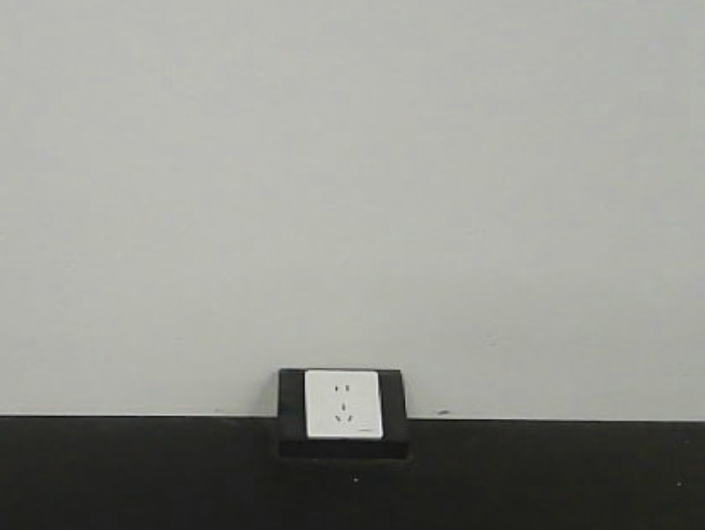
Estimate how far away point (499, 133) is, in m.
0.889
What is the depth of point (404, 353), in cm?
98.7
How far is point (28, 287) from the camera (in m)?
0.959
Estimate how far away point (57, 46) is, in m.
0.853
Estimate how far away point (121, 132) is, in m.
0.884
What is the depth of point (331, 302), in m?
0.966
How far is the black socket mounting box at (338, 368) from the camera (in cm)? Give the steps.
Actual span ~ 14.3 cm
Opposite edges: (278, 370), (399, 367)
Span in the image = sqrt((399 - 278)**2 + (370 - 367)**2) = 121 px
Focal length ~ 840 px
Depth = focal length * actual span / span in the image = 840 * 14.3 / 121 = 99.3 cm
